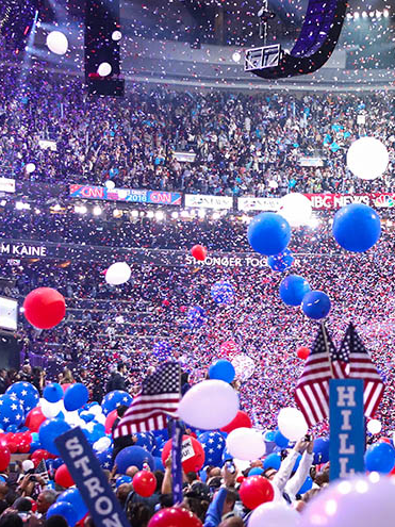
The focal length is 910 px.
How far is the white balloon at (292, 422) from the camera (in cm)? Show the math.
Endpoints: (293, 407), (293, 442)
True size: about 28.8 cm
Apparent size = 442 - 407 = 35 px
Distance = focal length * true size / apparent size = 910 * 28.8 / 35 = 748.8 cm
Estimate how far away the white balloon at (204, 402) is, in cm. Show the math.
Endpoints: (178, 406), (239, 406)
True size: about 34.5 cm
Apparent size = 239 - 178 = 61 px
Distance = focal length * true size / apparent size = 910 * 34.5 / 61 = 514.7 cm
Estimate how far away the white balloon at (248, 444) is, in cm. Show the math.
Endpoints: (225, 444), (265, 444)
True size: about 29.7 cm
Apparent size = 265 - 225 = 40 px
Distance = focal length * true size / apparent size = 910 * 29.7 / 40 = 675.7 cm
